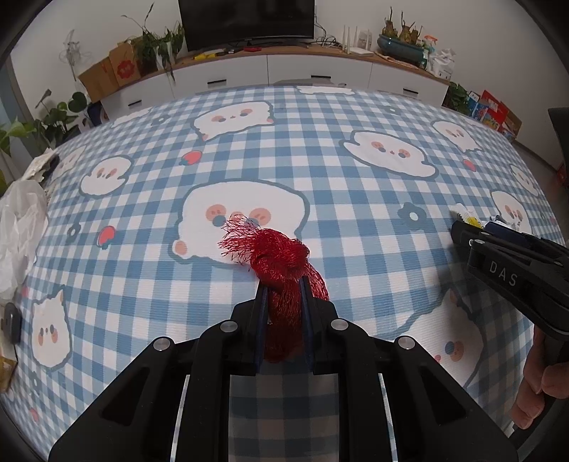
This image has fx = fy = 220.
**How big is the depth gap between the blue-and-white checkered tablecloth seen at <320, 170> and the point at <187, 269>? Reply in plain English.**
Relative to the camera, the blue-and-white checkered tablecloth seen at <320, 170> is deeper than the point at <187, 269> by 1.7 in.

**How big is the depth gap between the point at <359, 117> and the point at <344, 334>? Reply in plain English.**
Relative to the camera, the point at <359, 117> is deeper than the point at <344, 334> by 6.6 in.

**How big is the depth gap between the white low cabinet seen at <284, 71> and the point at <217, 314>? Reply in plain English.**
Relative to the camera, the white low cabinet seen at <284, 71> is deeper than the point at <217, 314> by 31.6 in.

